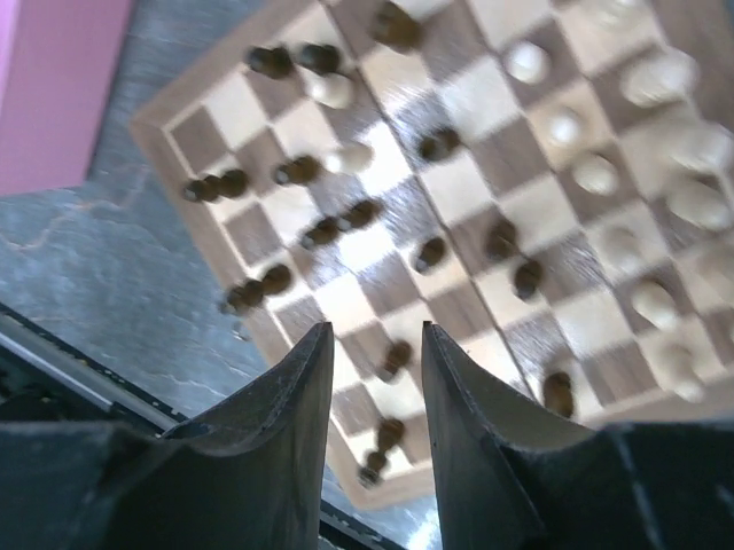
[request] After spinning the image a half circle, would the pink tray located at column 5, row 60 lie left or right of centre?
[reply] Right
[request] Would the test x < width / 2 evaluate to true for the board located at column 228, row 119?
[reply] Yes
